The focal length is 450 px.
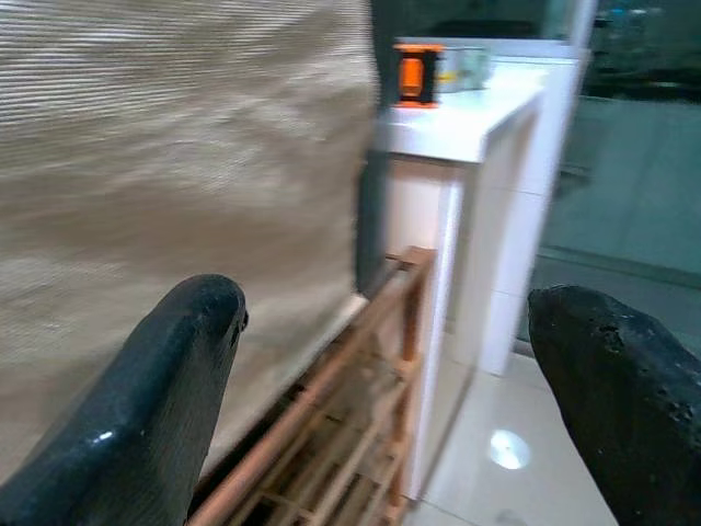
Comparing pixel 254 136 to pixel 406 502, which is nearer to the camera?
pixel 254 136

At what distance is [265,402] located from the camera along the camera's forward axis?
0.298 m

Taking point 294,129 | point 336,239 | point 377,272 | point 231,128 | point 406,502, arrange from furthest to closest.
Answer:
point 406,502, point 377,272, point 336,239, point 294,129, point 231,128

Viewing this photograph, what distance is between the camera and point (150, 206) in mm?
181

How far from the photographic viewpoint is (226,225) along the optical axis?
22.3 cm

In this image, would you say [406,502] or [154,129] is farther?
[406,502]

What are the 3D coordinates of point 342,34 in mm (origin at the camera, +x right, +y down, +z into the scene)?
(-5, -138, 274)

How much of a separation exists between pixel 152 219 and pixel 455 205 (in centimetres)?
41.0

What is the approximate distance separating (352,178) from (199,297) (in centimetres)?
27.4

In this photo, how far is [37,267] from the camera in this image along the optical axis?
15.1 cm

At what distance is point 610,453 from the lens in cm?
7.4

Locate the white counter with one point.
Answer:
(460, 122)

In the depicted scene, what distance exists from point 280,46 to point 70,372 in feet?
0.588

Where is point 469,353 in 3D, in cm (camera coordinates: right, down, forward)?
(25.3, 20.6, 94.2)

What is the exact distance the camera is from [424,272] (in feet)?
1.828

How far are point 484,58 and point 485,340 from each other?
64.6 cm

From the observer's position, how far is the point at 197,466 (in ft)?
0.257

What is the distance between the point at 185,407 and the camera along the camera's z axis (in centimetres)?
6.9
